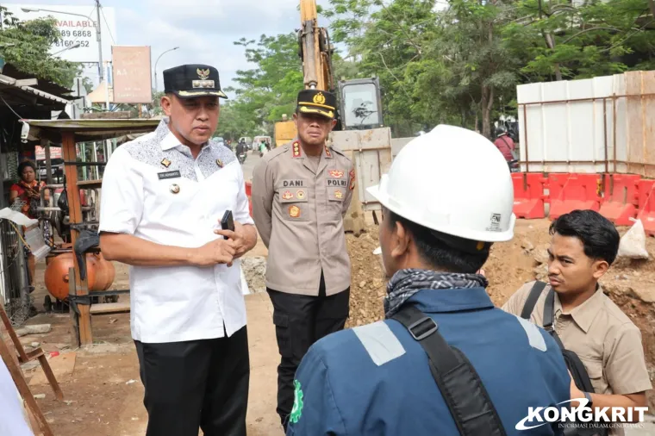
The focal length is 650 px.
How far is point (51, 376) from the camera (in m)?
4.555
